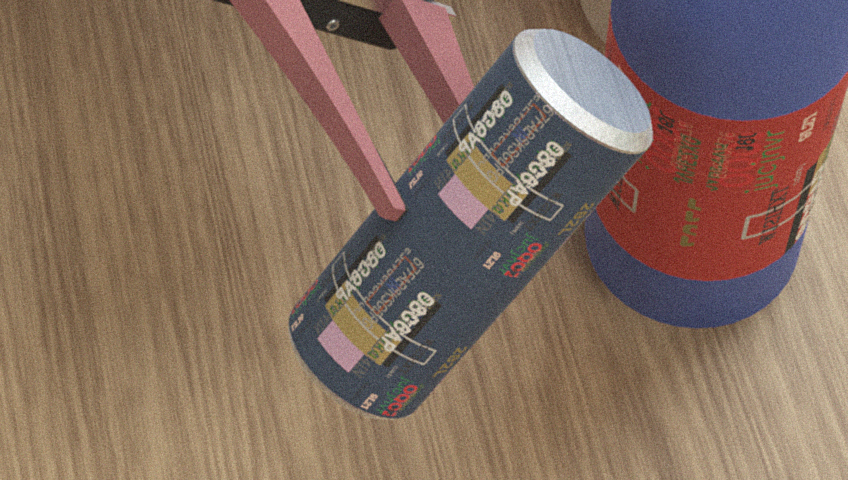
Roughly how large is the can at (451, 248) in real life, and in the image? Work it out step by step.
Physical size ≈ 14.0 cm
Endpoints: (328, 396), (608, 60)
Size in the image = √((608 − 328)² + (396 − 60)²) = 437 px
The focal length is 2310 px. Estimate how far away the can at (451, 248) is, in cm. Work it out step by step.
Distance from the camera = focal length × physical size ÷ size in the image = 2310 × 14.0 ÷ 437 = 74.0 cm
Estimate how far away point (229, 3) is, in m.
0.801
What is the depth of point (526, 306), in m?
0.929
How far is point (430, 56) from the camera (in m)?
0.805
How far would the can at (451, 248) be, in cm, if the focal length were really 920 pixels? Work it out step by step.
Distance from the camera = focal length × physical size ÷ size in the image = 920 × 14.0 ÷ 437 = 29.5 cm
